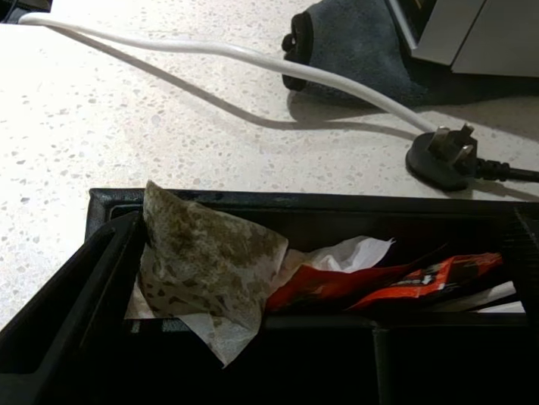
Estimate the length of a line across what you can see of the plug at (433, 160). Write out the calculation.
Physical span ≈ 3.7 cm
Edge pixels: (407, 164), (476, 155)
Span in pixels = √((476 − 407)² + (164 − 155)²) = 70 px
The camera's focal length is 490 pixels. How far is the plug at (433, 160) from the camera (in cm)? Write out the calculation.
Distance = focal length × physical span ÷ span in pixels = 490 × 3.7 ÷ 70 = 25.9 cm
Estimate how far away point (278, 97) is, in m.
0.299
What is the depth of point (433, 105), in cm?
31.3
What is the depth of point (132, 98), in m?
0.281
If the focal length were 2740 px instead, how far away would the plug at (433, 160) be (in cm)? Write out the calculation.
Distance = focal length × physical span ÷ span in pixels = 2740 × 3.7 ÷ 70 = 144.8 cm
